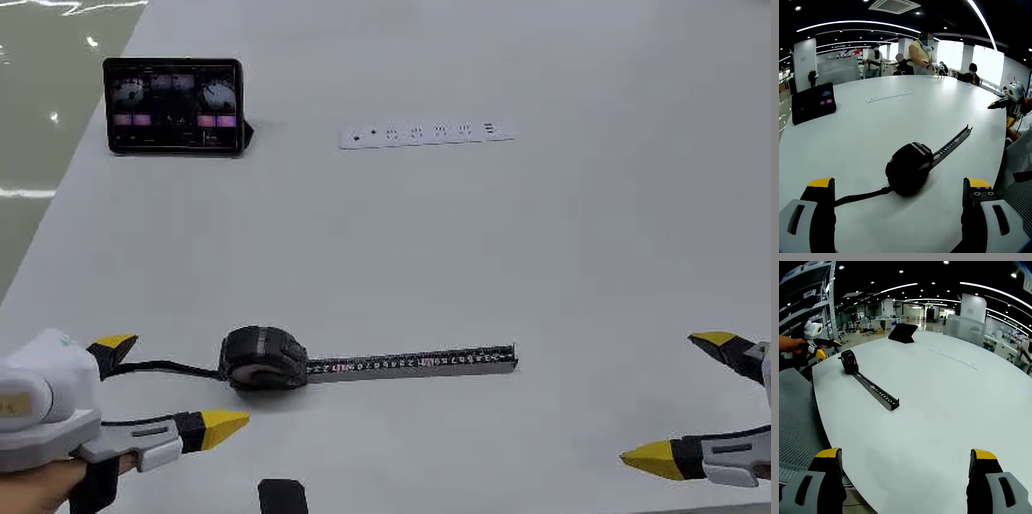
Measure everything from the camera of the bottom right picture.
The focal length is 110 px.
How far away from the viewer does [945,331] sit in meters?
1.127

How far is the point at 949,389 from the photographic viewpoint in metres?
0.313

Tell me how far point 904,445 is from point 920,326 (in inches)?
192.74

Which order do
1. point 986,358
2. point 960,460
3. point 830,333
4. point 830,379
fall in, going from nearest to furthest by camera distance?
point 960,460, point 830,379, point 986,358, point 830,333

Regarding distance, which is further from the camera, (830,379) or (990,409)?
(830,379)

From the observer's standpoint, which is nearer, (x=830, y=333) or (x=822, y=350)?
(x=822, y=350)

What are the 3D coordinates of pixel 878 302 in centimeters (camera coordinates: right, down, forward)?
(-148.3, -472.7, 470.9)

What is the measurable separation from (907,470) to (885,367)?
356 mm

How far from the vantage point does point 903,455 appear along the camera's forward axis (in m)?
0.171

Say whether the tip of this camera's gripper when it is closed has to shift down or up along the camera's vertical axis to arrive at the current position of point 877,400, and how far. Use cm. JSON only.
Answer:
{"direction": "up", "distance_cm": 3.7}

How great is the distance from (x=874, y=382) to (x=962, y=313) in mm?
5182

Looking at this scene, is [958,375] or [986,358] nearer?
[958,375]

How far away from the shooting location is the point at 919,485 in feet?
0.413

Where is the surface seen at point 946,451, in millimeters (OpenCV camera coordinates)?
(78, 119, 174)

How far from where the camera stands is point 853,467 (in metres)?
0.145

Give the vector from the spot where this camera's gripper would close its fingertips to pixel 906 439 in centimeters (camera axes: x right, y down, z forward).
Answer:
(-0.4, 2.9, 7.8)

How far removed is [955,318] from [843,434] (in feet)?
4.569

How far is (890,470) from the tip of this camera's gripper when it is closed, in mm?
79

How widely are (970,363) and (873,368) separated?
1.422 ft

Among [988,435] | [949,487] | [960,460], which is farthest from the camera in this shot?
[988,435]

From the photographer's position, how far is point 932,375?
1.205 feet

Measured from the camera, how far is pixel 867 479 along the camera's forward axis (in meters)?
0.130

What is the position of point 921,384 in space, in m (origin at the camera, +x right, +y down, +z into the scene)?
(0.048, -0.010, 0.333)

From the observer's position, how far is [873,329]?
13.518ft

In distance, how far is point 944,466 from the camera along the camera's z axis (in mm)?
151

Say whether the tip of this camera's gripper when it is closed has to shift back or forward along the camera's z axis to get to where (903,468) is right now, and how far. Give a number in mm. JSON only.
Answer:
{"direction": "forward", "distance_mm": 31}

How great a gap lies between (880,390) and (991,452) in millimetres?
316
